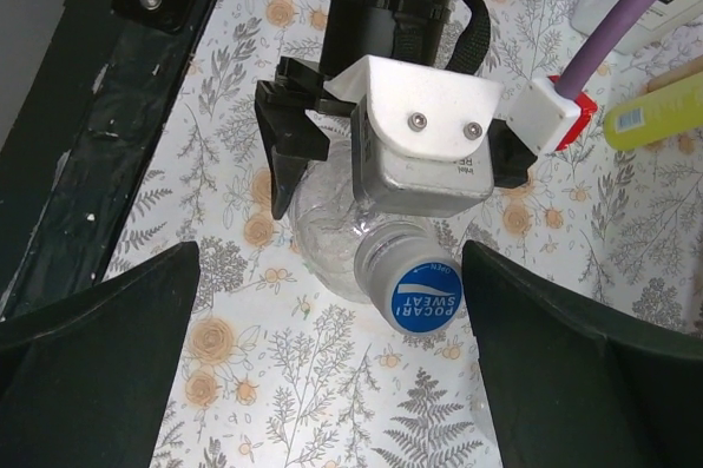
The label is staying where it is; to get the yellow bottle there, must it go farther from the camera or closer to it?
closer
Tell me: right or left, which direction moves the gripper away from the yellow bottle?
left
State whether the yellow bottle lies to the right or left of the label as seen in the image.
right
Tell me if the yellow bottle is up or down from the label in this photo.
up
